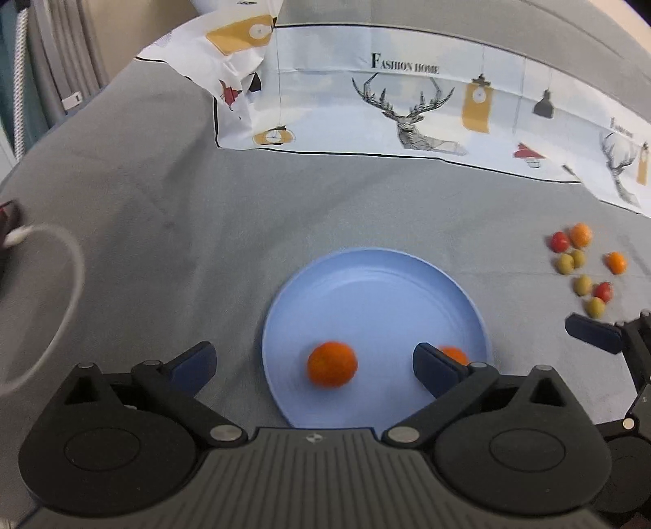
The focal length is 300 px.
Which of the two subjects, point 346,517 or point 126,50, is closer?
point 346,517

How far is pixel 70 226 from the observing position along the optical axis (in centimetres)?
15.2

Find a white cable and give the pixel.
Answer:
(79, 271)

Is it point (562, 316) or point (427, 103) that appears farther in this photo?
point (427, 103)

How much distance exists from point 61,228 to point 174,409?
16.1 centimetres

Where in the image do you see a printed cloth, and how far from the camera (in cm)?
(406,105), 48.9 cm

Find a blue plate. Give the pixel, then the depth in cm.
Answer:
[378,276], 29.0 cm

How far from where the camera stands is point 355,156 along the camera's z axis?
1.382ft

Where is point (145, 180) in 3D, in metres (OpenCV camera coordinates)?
(-0.146, -0.077, 0.220)

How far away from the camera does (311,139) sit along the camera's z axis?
0.44 m

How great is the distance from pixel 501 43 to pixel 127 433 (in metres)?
0.68

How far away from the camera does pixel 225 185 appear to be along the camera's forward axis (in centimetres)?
36.6

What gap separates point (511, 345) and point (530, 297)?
0.08 meters

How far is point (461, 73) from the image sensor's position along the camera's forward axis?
0.42 meters

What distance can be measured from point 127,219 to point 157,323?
9.2cm

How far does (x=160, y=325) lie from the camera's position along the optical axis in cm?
23.7

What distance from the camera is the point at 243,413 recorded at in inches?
8.54

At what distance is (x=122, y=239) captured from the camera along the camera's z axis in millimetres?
194

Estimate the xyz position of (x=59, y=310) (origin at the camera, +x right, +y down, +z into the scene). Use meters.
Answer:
(-0.154, 0.023, 0.131)

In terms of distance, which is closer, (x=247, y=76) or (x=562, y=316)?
(x=562, y=316)
